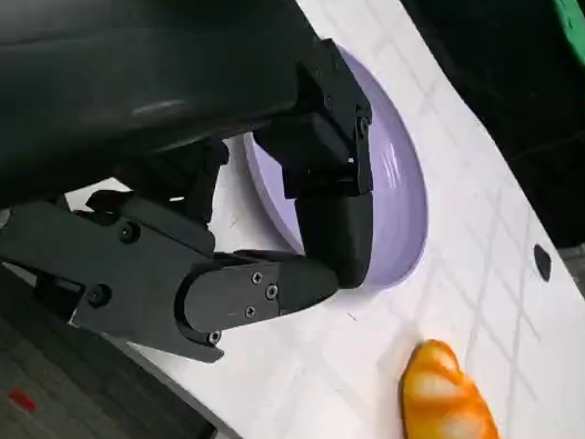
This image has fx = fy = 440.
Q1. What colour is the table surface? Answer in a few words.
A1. White with grey lines

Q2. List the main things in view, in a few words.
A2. Gripper, round dish, bread-like item, table

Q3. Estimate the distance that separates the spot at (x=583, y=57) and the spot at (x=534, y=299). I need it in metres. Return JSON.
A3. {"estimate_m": 0.506}

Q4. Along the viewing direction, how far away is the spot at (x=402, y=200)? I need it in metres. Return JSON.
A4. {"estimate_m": 0.392}

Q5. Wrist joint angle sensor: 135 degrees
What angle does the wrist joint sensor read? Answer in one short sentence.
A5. The wrist joint sensor reads 135 degrees.

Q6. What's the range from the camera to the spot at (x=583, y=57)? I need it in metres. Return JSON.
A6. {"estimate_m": 0.791}

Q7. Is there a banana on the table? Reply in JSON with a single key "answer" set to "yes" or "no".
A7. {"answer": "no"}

